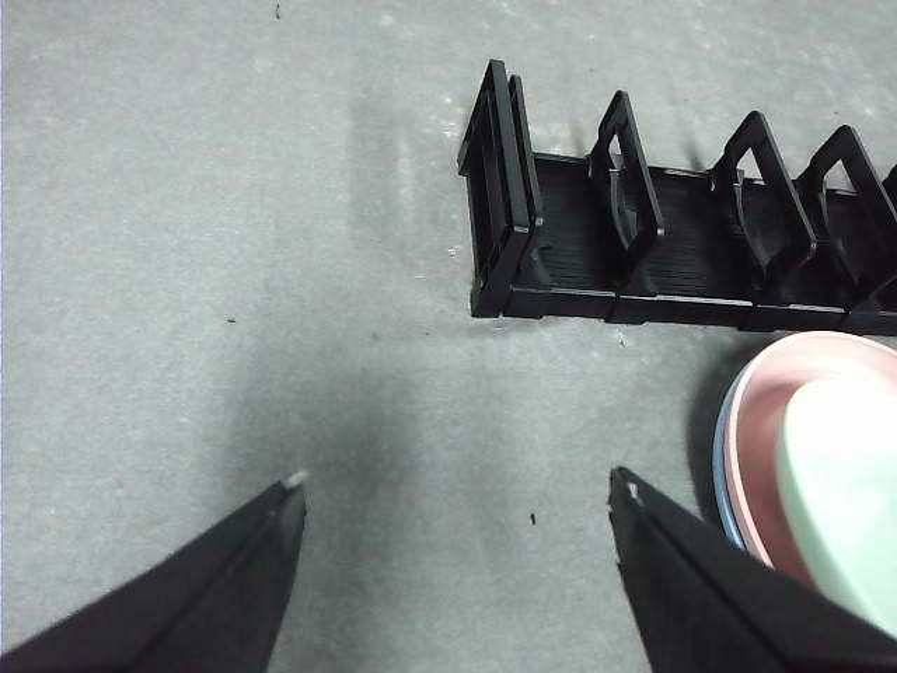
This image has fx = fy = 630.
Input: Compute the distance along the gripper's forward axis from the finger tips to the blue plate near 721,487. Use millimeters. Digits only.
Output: 165
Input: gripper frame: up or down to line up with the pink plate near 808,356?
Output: down
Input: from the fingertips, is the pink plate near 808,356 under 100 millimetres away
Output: No.
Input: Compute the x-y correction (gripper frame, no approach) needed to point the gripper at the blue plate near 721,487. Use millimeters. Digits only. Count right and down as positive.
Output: (+128, +109)
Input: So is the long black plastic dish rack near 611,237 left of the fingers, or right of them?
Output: right
